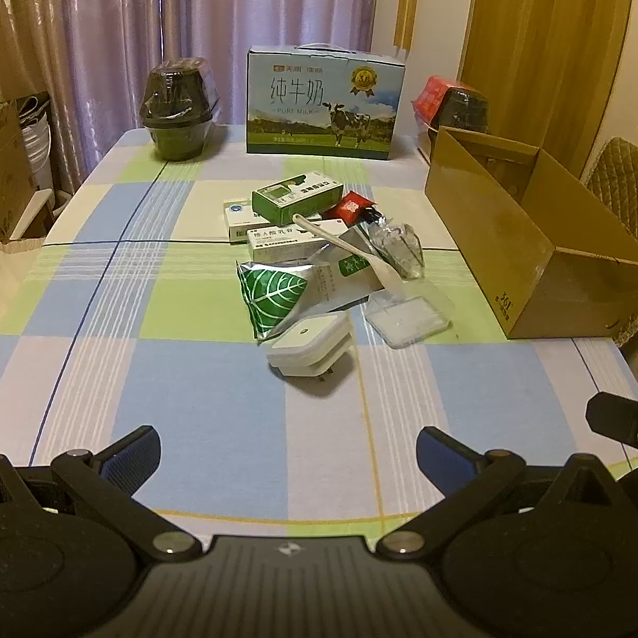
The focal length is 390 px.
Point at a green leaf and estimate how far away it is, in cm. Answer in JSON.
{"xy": [276, 296], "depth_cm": 38.7}
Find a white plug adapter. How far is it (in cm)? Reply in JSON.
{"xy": [309, 350], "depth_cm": 31.4}
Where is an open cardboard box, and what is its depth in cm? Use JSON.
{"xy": [532, 253], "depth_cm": 34.6}
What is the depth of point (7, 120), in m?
0.93
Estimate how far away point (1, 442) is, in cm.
28.1
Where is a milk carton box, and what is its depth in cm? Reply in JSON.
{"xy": [322, 102], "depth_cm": 60.7}
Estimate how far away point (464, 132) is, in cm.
52.7
